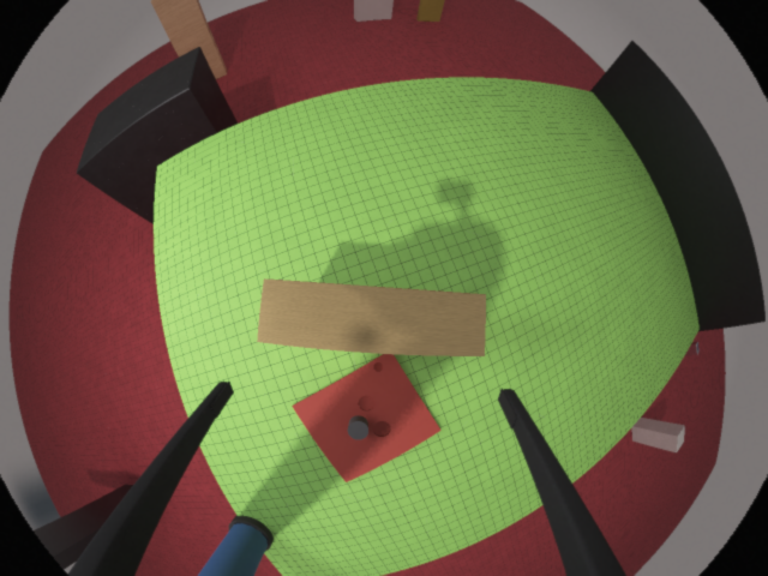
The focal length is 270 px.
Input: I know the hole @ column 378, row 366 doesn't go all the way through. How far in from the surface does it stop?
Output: Approx. 6 millimeters
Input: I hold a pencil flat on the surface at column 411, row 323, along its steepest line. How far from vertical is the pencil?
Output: Approx. 90°
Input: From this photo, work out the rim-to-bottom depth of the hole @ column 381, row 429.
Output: Approx. 5 millimeters
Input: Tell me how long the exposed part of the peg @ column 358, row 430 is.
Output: Approx. 28 millimeters
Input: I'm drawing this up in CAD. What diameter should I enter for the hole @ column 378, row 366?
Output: Approx. 14 millimeters
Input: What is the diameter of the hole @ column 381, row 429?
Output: Approx. 27 millimeters
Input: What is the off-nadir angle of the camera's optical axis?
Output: Approx. 11°
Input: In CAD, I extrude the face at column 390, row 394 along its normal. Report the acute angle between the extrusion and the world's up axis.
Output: Approx. 0°
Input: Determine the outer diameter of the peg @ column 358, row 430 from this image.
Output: Approx. 30 millimeters
